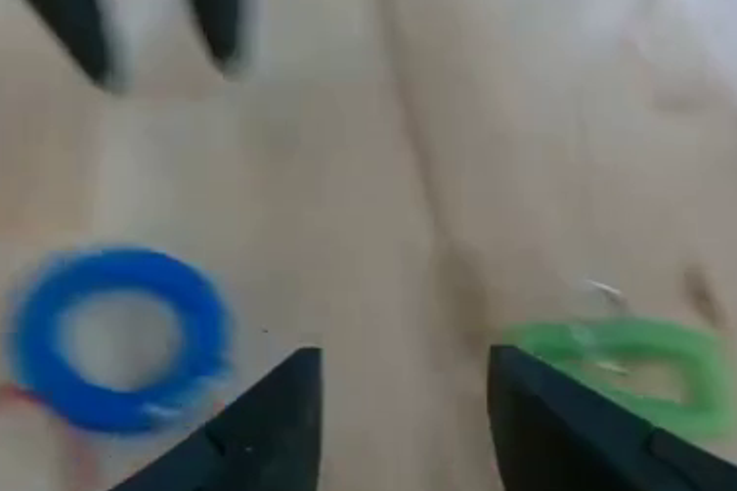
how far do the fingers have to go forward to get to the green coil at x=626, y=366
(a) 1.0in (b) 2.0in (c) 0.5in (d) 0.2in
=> b
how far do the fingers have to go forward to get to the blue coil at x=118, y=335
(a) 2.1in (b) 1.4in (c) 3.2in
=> a
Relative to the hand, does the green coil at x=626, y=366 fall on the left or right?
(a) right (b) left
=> a
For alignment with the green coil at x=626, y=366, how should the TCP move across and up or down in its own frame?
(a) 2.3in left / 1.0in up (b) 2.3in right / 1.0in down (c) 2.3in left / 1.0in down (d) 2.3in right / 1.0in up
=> b
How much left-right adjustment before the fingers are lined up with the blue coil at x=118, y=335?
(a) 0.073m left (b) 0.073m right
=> a
